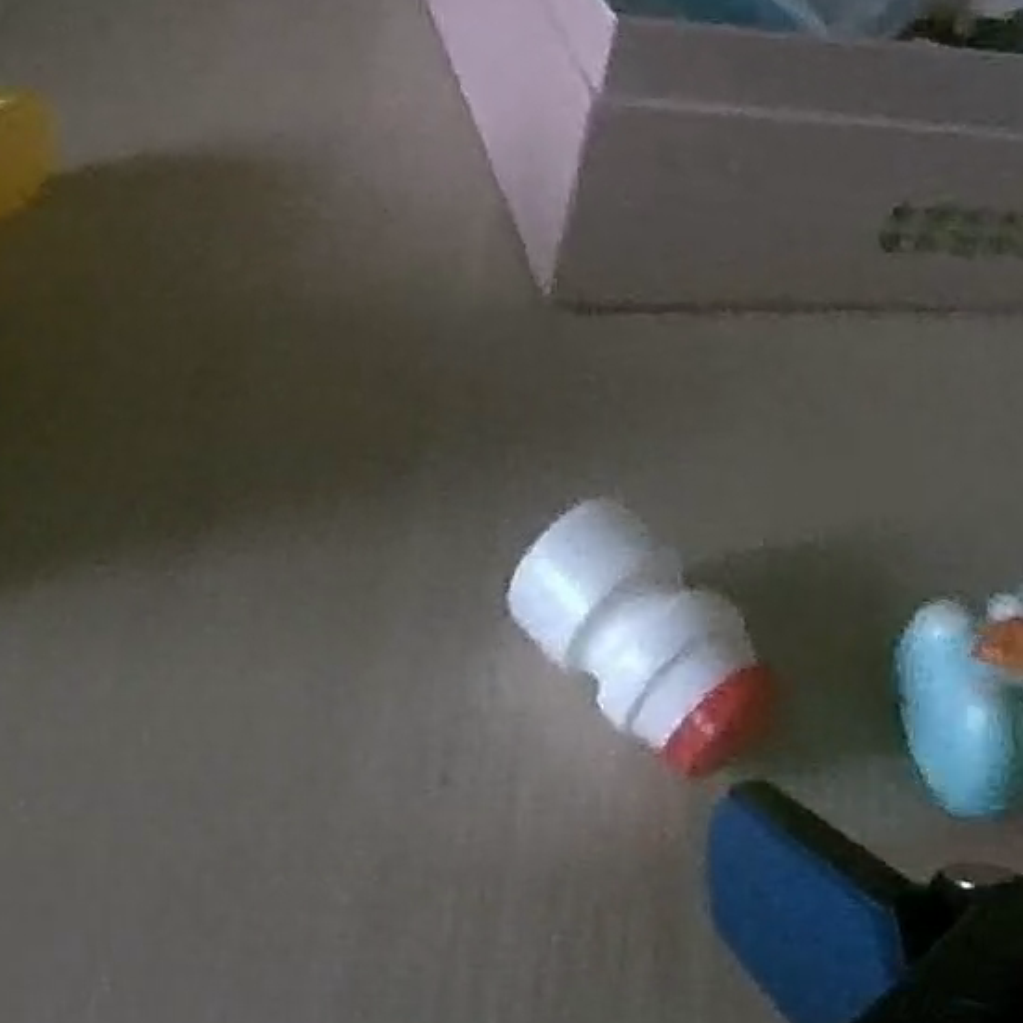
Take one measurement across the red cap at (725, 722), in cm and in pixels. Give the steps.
Physical size: about 2.0 cm
Endpoints: (677, 771), (772, 676)
Apparent size = sqrt((772 - 677)^2 + (771 - 676)^2) = 134 px
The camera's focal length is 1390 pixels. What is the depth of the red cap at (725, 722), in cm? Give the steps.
Distance from the camera = focal length * physical size / apparent size = 1390 * 2.0 / 134 = 20.7 cm
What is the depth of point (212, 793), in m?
0.205
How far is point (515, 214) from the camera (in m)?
0.311
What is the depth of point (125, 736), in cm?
21.1
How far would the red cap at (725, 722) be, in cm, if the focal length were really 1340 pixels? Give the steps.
Distance from the camera = focal length * physical size / apparent size = 1340 * 2.0 / 134 = 20.0 cm
